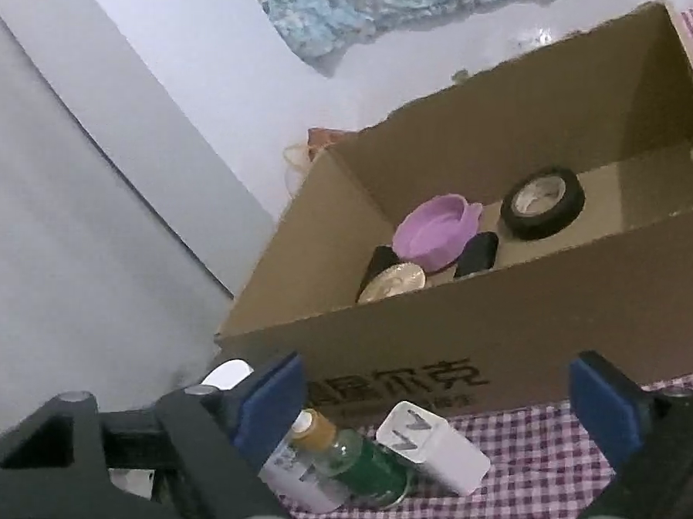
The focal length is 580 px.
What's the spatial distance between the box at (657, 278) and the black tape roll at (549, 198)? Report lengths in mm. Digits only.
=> 225
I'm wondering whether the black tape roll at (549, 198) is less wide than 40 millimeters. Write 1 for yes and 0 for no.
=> 0
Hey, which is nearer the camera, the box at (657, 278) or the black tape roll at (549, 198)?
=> box
